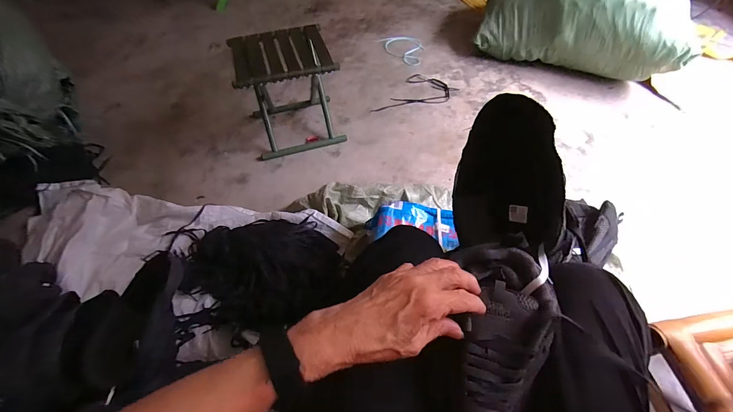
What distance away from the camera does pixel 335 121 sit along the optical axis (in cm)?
124.7

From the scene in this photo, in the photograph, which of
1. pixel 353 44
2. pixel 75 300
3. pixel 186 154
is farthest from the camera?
pixel 353 44

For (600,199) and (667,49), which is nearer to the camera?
(600,199)

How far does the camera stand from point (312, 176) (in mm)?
1110

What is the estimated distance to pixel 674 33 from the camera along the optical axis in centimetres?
115.4

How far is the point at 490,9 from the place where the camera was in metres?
1.382

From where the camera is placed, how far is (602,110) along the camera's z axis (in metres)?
1.309

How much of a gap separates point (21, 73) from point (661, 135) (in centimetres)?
200.9

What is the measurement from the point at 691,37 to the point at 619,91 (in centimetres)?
27.7

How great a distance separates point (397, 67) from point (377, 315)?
1.412 m

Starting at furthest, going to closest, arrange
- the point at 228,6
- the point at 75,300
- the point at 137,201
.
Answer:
the point at 228,6 > the point at 137,201 > the point at 75,300

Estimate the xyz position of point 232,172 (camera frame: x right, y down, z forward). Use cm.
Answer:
(-45.8, -11.3, 112.4)

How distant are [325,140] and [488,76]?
790mm

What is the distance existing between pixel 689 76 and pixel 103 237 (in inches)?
93.29

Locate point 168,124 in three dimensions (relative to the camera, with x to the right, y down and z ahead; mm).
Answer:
(-753, -312, 1253)

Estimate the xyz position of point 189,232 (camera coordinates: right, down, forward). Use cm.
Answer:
(-51.0, 7.5, 95.0)

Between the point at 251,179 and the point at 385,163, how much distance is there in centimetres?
45.8

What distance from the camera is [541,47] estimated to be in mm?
1359

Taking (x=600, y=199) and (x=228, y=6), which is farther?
(x=228, y=6)

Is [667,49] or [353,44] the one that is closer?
[667,49]

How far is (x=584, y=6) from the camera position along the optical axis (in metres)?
1.187

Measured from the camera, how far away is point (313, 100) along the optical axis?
4.294ft

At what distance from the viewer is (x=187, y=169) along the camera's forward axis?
1.120 m
